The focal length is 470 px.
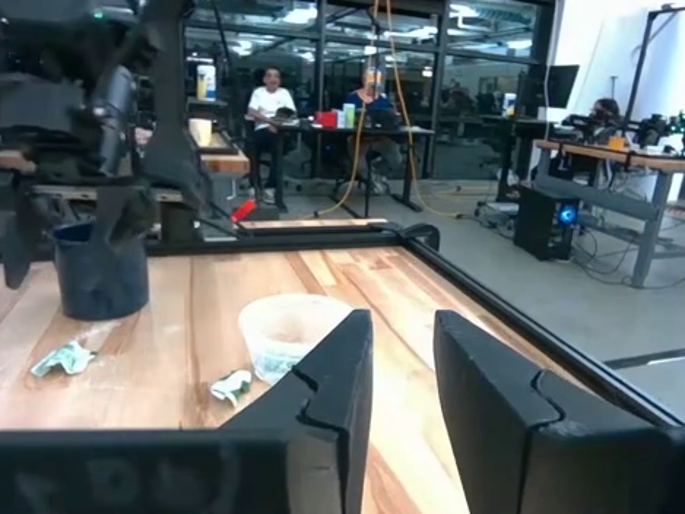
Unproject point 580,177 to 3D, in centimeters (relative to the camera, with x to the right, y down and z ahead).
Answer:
(169.6, -56.6, 329.9)

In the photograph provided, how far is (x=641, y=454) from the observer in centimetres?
3.7

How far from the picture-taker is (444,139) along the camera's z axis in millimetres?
4694

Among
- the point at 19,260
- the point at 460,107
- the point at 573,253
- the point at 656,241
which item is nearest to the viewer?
the point at 19,260

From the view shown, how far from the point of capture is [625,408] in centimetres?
40.6

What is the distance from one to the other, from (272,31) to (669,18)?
10.739ft

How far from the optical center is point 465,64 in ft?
14.985

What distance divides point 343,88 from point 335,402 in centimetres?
452.7

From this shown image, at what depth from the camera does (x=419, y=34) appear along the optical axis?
4.425 m

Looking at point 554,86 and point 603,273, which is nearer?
point 603,273

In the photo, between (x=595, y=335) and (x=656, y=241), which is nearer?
(x=595, y=335)

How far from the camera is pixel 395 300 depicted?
607 millimetres

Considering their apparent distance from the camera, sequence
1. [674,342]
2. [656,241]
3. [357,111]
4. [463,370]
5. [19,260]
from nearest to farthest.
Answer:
[463,370] < [19,260] < [674,342] < [656,241] < [357,111]

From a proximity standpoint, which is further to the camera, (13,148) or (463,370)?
(13,148)

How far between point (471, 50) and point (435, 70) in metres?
0.407

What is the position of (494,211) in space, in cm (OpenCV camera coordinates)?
(125.3, -37.8, 386.9)

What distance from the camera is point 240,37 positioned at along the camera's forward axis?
420.5cm

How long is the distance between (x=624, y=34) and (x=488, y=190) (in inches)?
68.98

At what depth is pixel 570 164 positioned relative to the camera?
10.930 feet

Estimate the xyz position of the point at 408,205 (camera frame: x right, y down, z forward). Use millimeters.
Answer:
(569, -444, 4075)

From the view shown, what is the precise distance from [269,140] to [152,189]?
136.82 inches

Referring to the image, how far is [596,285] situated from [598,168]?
0.866m

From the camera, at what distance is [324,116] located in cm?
356.9
